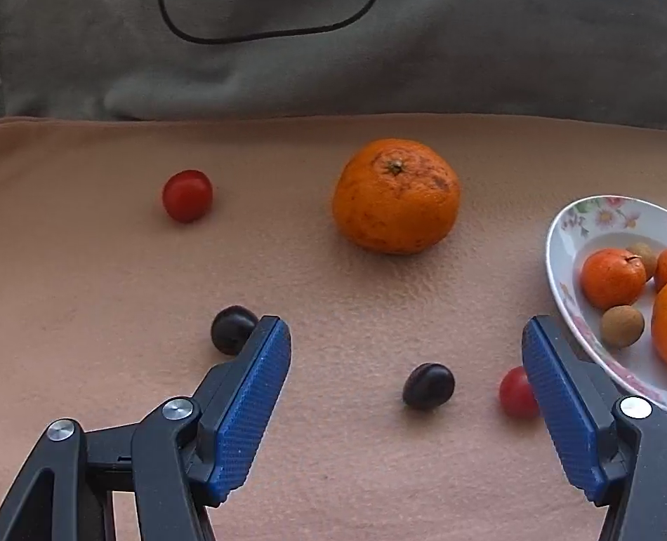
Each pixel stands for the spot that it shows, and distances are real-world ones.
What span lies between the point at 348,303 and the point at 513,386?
0.095 metres

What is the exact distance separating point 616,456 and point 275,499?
138 millimetres

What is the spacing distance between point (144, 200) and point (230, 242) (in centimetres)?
7.4

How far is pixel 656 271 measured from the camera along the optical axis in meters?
0.227

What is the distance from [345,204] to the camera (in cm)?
23.5

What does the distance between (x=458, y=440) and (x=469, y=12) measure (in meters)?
0.278

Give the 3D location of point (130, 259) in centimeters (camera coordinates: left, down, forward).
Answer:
(12.1, -0.3, 23.8)

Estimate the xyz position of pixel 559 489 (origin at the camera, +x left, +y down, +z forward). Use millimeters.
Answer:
(-96, 104, 159)

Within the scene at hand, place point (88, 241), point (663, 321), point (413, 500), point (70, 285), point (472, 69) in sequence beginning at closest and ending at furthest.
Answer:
1. point (413, 500)
2. point (663, 321)
3. point (70, 285)
4. point (88, 241)
5. point (472, 69)

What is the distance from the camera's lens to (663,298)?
7.40 inches

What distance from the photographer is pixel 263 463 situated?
172 mm

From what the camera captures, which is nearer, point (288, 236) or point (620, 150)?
point (288, 236)

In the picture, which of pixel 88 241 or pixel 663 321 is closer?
pixel 663 321

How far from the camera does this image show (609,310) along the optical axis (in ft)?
0.676

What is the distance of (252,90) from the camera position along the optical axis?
0.292m

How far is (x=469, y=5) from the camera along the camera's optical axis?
25.4 centimetres

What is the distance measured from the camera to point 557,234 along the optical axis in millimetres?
233

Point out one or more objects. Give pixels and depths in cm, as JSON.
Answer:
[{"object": "large mandarin", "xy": [396, 195], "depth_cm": 22.1}, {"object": "floral plate", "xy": [577, 229], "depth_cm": 24.5}, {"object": "grey blanket", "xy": [321, 76], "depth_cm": 28.8}]
